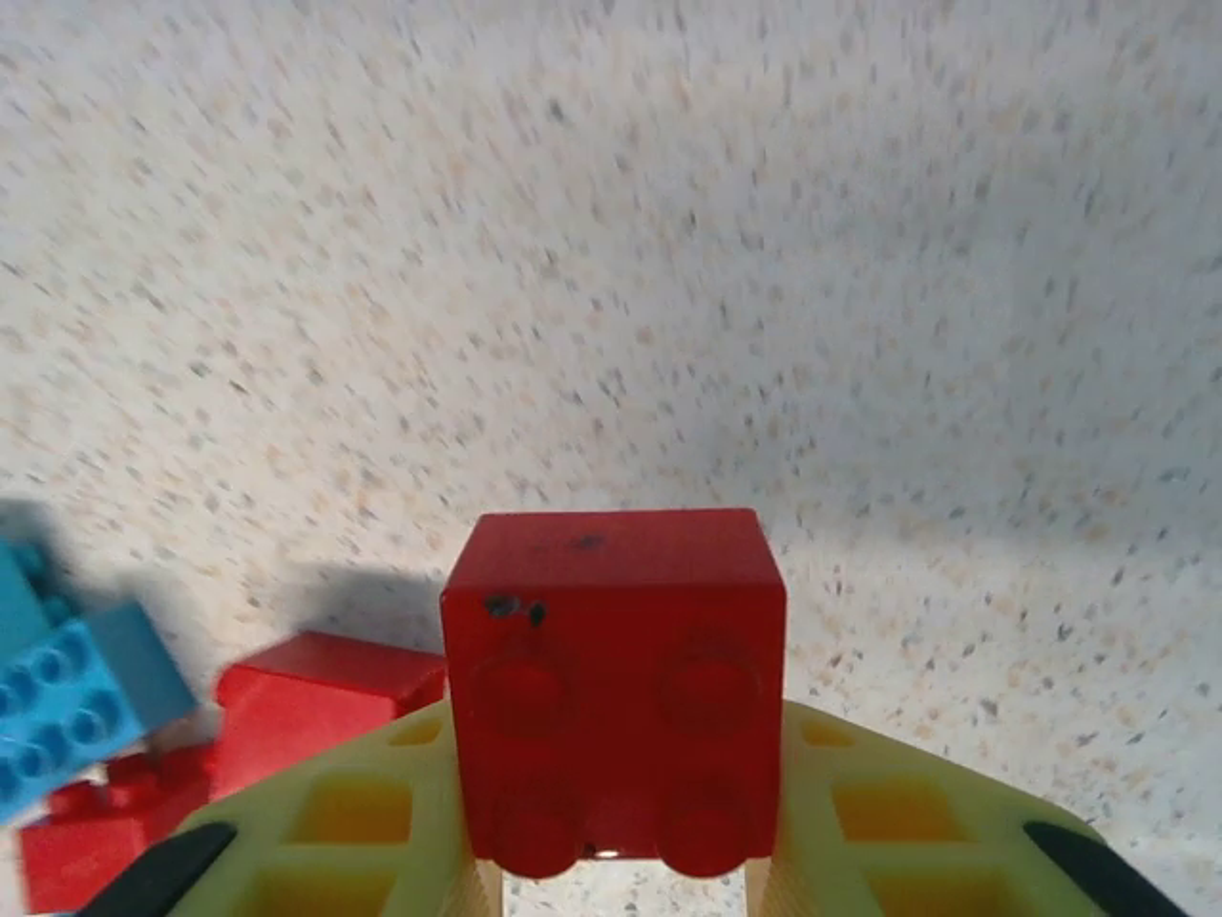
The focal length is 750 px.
the red lego @ column 617, row 639 is the destination; in depth from the camera, the blue brick @ column 100, row 682 goes closer
direction to move the red lego @ column 617, row 639 to reach the blue brick @ column 100, row 682, left or right: left
